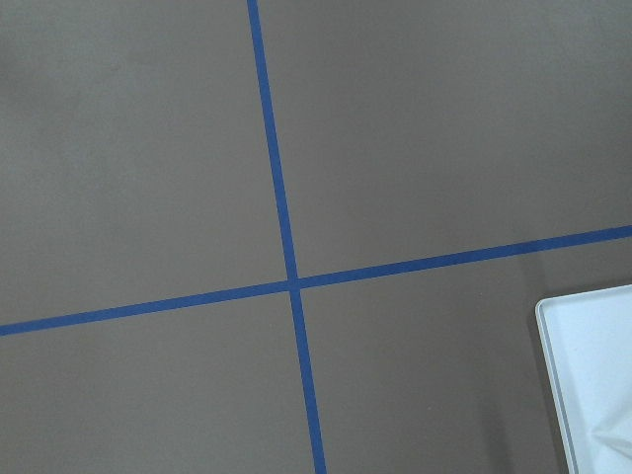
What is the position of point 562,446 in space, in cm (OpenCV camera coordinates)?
(21.2, 17.8, 39.3)

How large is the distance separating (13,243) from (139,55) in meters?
0.230

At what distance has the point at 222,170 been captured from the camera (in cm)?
45.1

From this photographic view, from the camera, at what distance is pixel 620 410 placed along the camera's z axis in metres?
0.390

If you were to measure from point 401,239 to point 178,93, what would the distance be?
267mm

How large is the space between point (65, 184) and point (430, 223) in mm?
364

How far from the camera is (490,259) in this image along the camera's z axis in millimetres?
418

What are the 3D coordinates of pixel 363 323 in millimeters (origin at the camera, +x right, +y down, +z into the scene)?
(43, 77, 422)

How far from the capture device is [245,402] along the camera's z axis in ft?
1.387

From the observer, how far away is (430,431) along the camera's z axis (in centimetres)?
40.5

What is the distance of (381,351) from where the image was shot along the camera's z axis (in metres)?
0.417

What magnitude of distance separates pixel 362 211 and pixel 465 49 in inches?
7.33

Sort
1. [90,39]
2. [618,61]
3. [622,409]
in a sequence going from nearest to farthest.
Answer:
1. [622,409]
2. [618,61]
3. [90,39]

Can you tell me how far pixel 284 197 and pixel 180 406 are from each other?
0.719 feet

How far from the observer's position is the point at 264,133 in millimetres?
451

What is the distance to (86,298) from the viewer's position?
44.8 cm

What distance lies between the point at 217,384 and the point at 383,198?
9.15 inches

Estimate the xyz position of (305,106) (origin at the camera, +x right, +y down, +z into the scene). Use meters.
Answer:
(-0.011, -0.131, 0.451)

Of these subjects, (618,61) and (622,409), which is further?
(618,61)

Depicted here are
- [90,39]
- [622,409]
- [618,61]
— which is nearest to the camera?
[622,409]

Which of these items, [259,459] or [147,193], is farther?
[147,193]

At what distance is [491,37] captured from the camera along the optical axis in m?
0.442
